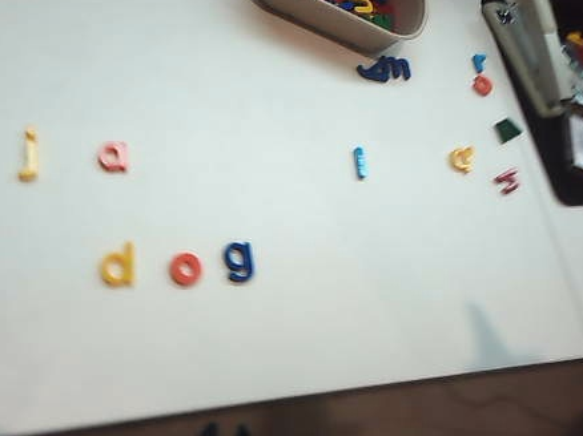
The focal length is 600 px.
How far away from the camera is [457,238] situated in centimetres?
58.6

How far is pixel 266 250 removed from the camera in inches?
19.64

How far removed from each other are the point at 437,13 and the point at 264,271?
404mm

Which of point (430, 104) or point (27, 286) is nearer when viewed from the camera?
point (27, 286)

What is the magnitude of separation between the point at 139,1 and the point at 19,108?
0.509 feet

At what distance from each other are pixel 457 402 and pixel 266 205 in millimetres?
1033

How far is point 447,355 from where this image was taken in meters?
0.531

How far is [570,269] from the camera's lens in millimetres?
630

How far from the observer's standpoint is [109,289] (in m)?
0.437

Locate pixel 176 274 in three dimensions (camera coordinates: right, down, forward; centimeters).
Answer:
(-8.8, 4.3, 45.9)

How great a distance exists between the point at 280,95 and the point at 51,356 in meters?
0.303

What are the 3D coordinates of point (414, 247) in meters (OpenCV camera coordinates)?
(0.114, 0.028, 0.561)

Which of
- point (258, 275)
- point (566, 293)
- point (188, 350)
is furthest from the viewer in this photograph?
point (566, 293)

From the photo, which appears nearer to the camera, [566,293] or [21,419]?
[21,419]

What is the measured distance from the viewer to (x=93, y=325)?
1.389ft

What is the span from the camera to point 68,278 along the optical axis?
0.428 m

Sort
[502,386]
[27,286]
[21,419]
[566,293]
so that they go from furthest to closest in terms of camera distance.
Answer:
[502,386]
[566,293]
[27,286]
[21,419]

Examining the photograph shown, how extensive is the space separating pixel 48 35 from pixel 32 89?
0.055 metres

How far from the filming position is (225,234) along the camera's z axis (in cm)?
49.0

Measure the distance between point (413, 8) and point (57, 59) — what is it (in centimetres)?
36.2

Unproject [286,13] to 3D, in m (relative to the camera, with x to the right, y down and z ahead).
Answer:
(-0.005, -0.206, 0.606)

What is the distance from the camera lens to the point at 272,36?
0.591 metres

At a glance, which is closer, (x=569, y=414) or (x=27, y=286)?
(x=27, y=286)
